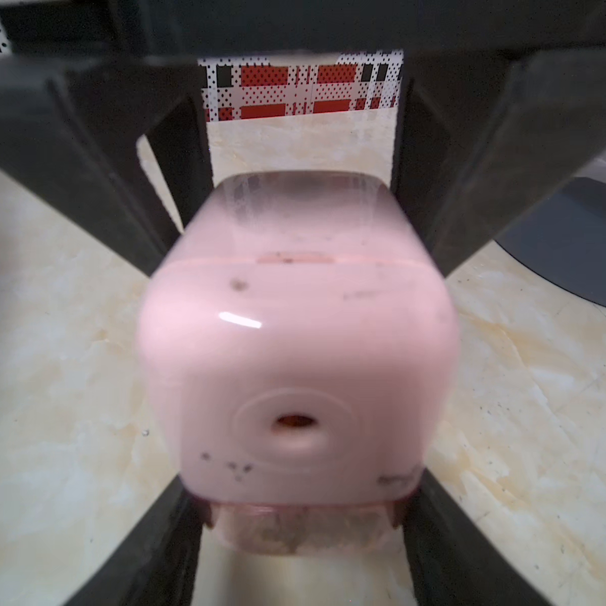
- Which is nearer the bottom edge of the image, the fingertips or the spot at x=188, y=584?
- the spot at x=188, y=584
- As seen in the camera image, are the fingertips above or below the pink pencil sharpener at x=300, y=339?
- below
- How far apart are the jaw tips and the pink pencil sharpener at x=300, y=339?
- 6.6 centimeters
